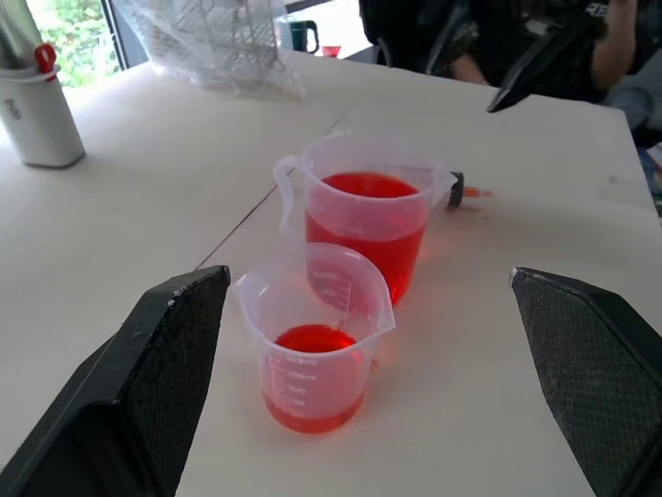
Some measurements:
The z-distance from the camera to the spot at pixel (154, 44) is 0.584m.
Relative to the camera, the spot at pixel (384, 122) sits at a depth of 0.551m.
Between the spot at pixel (351, 97) and the spot at pixel (577, 354), the one lying at greater depth is the spot at pixel (351, 97).
The distance between the camera and the spot at pixel (359, 114) comes out to 0.568m.
A string stretched from the spot at pixel (359, 114) to the spot at pixel (365, 389) would measure 0.417m.
The camera is separated from the spot at pixel (365, 389) by 0.257m.
In this image, the depth of the spot at pixel (584, 435) is roughly 0.069m.
